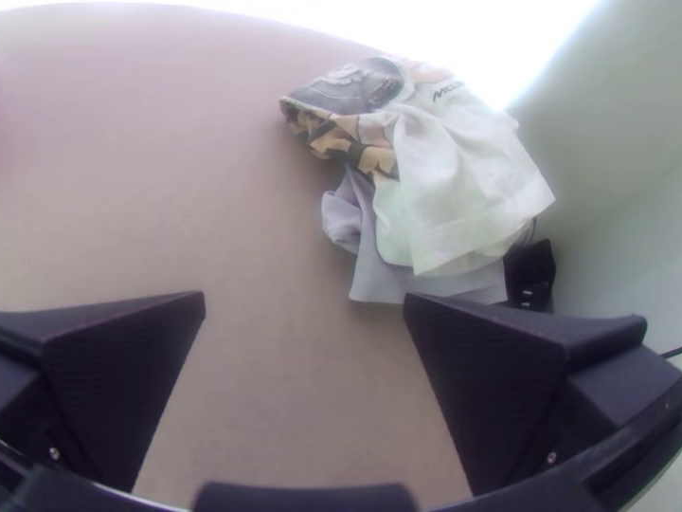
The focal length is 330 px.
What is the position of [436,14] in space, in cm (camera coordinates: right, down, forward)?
(22.6, -51.2, 54.5)

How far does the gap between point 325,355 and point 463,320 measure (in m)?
0.21

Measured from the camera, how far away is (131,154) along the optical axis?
262 millimetres

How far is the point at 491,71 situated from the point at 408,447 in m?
0.81

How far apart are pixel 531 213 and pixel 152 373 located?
311 millimetres

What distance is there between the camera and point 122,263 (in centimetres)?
23.1

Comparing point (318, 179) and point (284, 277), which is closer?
point (284, 277)

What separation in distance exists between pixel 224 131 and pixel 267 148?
0.05 m

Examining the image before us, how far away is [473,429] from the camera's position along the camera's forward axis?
71mm

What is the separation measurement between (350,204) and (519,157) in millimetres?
189

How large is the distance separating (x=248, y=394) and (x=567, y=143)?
1.08 meters

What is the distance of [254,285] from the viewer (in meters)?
0.27

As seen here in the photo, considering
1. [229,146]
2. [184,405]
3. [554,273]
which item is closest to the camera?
[184,405]

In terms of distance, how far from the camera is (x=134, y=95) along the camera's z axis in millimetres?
284

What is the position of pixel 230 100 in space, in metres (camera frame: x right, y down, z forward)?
(-0.124, -0.175, 0.324)

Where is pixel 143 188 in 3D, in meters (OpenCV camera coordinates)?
(-0.182, -0.059, 0.257)

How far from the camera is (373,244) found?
0.27 meters

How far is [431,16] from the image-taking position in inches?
21.69

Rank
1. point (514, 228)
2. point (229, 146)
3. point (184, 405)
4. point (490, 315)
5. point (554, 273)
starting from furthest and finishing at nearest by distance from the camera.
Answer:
1. point (554, 273)
2. point (229, 146)
3. point (514, 228)
4. point (184, 405)
5. point (490, 315)

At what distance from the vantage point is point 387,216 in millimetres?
265

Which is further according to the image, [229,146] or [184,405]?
[229,146]

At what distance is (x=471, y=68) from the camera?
0.66 metres
